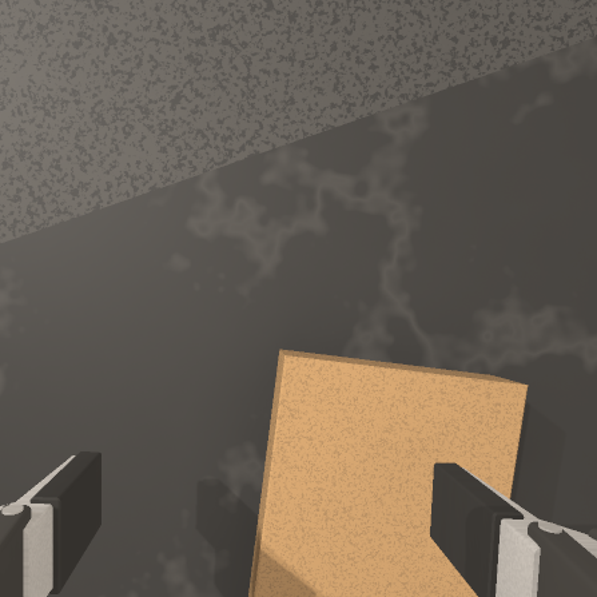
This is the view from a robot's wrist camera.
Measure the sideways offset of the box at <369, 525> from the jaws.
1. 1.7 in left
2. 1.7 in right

2

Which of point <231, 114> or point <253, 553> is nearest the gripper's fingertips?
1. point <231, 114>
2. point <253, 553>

2

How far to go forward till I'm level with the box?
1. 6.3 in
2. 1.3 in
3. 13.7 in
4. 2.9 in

2

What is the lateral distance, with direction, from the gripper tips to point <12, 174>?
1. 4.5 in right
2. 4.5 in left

2

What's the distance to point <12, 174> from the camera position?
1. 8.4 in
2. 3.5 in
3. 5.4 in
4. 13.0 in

1

